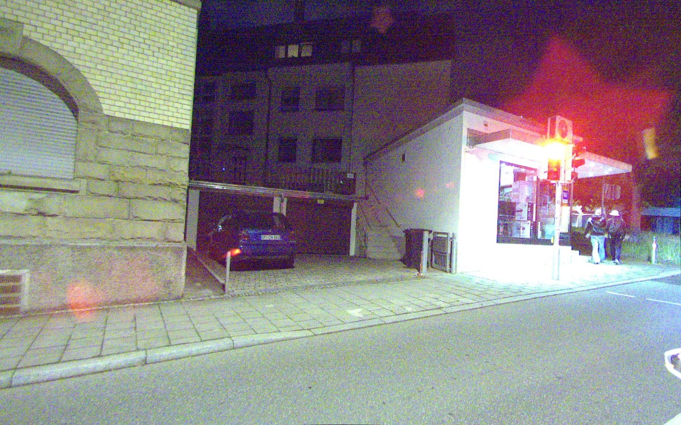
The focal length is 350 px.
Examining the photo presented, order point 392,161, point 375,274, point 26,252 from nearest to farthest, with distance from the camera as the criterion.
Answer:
point 26,252 < point 375,274 < point 392,161

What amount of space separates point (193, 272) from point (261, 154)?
12398 mm

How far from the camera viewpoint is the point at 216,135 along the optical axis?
64.4ft

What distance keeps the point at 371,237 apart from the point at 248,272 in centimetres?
608

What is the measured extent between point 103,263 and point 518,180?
427 inches

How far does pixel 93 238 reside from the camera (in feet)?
16.5

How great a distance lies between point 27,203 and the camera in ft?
15.2

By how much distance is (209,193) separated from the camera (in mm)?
12049

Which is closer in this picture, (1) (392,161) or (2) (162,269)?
(2) (162,269)

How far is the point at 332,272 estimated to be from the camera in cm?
807

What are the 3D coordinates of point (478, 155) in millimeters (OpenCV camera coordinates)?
(3638, -1535, 9362)

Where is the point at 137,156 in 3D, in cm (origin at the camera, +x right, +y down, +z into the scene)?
(-312, -86, 530)

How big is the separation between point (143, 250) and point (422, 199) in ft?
25.7

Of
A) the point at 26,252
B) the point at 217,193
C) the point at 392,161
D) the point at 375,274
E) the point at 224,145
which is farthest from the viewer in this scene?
the point at 224,145

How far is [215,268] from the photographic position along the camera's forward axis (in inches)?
321

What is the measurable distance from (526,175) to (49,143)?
38.2ft

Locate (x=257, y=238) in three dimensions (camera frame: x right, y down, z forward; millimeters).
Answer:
(-1972, 523, 8044)

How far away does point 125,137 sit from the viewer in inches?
204

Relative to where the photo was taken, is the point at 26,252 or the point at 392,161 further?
the point at 392,161

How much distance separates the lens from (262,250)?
26.3ft

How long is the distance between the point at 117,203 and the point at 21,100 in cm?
177

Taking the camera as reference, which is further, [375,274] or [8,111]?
[375,274]

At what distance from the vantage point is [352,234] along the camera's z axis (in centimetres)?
1386
